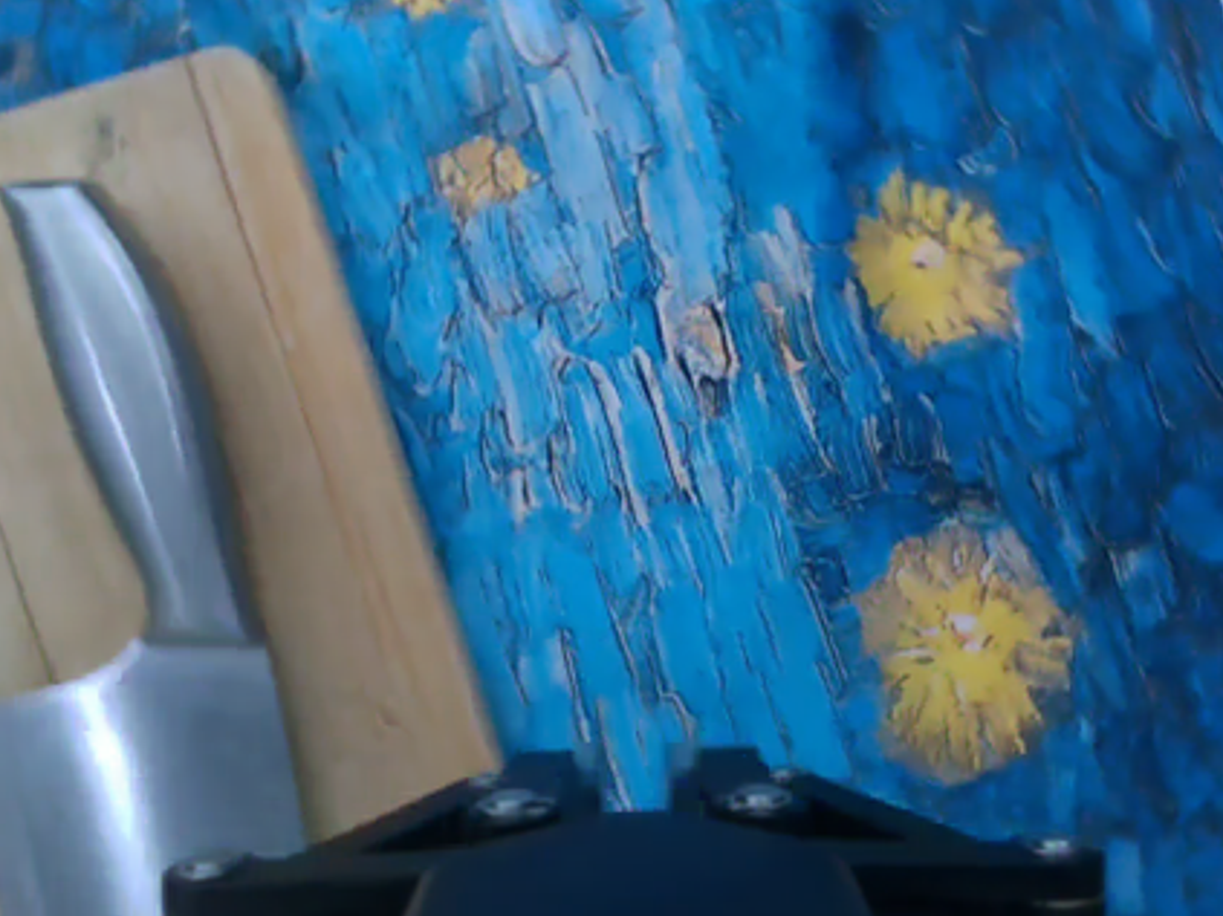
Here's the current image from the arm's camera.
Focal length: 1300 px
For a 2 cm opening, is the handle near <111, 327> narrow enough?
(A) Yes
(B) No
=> (B) No
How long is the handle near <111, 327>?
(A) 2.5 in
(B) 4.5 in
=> (B) 4.5 in
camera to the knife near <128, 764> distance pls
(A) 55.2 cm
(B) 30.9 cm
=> (B) 30.9 cm
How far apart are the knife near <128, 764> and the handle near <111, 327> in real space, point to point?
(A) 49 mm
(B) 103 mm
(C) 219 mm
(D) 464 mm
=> (B) 103 mm
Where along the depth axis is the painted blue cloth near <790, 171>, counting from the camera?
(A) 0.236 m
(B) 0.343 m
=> (B) 0.343 m
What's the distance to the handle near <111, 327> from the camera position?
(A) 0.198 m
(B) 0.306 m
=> (B) 0.306 m
